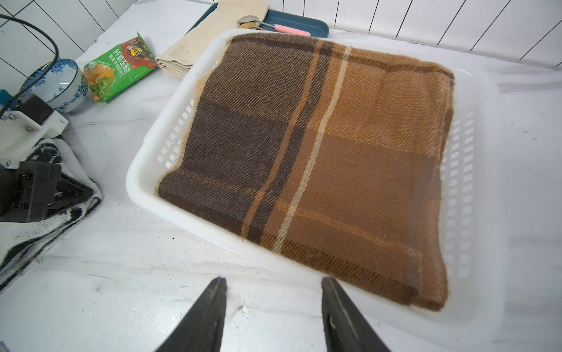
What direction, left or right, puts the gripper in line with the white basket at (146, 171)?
left

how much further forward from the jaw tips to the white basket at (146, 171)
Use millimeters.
148 millimeters

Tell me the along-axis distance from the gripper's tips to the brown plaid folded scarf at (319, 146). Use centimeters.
13.5 centimeters

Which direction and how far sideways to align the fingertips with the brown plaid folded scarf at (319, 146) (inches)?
1.7 inches to the right

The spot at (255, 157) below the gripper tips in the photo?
no

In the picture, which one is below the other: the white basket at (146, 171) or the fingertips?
the fingertips

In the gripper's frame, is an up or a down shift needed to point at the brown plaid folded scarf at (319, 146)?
up

